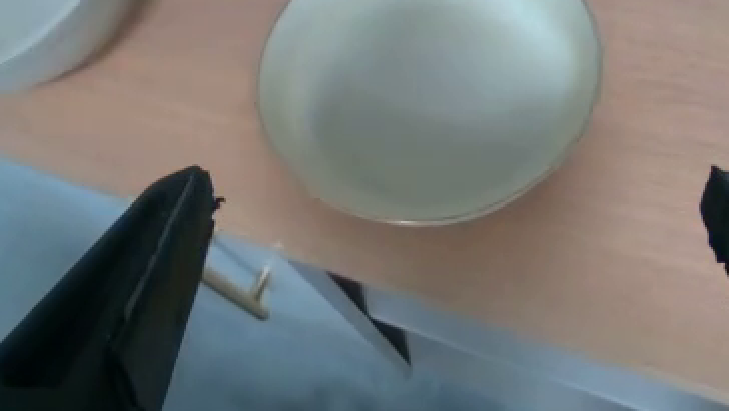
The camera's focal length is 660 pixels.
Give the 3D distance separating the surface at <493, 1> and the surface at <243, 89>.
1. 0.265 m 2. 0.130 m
2.
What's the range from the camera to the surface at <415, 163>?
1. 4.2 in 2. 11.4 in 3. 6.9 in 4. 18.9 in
2.
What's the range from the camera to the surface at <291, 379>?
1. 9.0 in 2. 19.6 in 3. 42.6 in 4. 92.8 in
3.
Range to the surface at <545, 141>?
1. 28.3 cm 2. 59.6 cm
1.
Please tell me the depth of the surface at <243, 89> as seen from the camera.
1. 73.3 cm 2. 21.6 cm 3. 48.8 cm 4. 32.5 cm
4.
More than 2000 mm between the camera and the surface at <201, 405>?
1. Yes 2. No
2.
